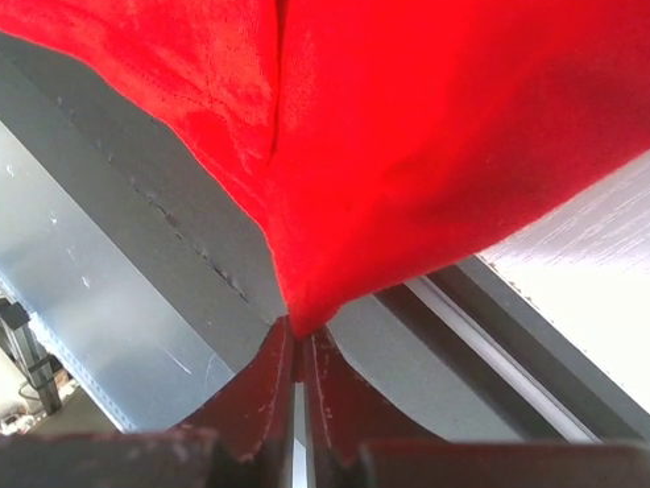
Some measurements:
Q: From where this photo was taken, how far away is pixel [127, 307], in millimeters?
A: approx. 329 mm
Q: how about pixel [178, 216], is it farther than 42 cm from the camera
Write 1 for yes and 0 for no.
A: 0
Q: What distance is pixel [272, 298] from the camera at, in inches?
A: approx. 8.2 in
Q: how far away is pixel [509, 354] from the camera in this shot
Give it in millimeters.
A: approx. 151 mm
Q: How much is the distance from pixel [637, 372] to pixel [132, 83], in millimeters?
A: approx. 165 mm
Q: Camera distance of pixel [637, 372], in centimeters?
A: approx. 12.8 cm
